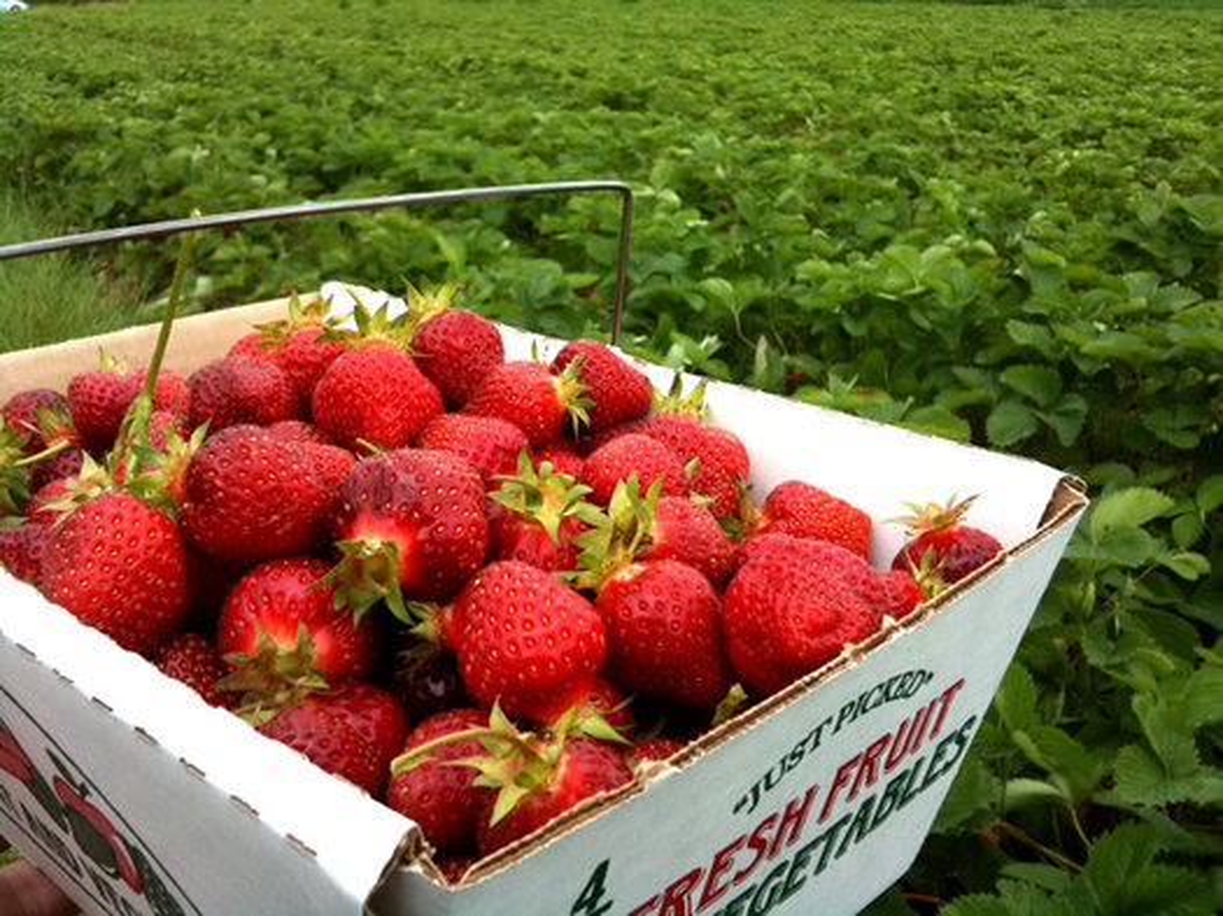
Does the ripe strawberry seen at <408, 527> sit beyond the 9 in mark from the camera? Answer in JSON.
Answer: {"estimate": true}
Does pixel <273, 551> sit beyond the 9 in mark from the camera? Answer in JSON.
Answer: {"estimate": true}
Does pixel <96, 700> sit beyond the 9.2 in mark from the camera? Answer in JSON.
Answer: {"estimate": true}
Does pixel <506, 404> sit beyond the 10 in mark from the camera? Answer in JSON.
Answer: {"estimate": true}
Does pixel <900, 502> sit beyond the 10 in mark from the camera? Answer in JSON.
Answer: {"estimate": true}
